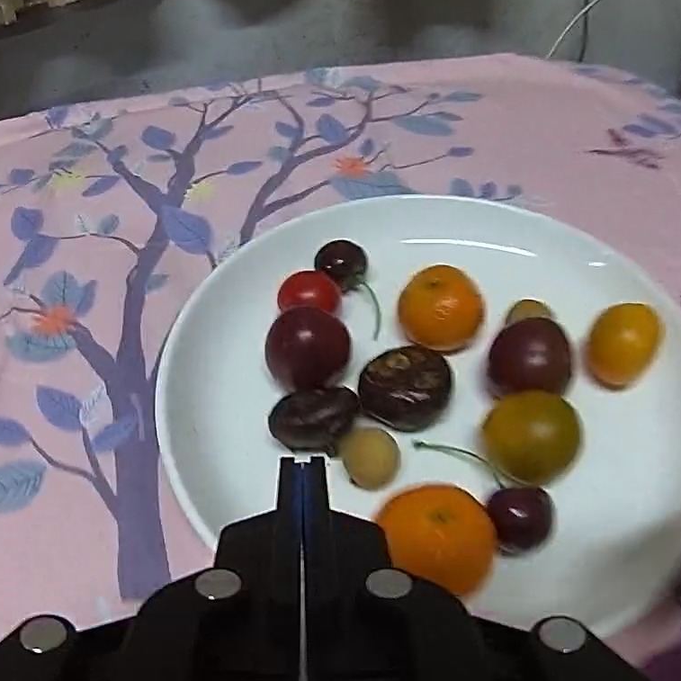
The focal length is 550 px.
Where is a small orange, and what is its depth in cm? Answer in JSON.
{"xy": [438, 309], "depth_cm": 25.0}
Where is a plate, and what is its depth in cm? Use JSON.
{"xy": [632, 504], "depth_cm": 19.8}
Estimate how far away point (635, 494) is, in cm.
20.1
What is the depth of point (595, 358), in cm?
23.5
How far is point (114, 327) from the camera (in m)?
0.298
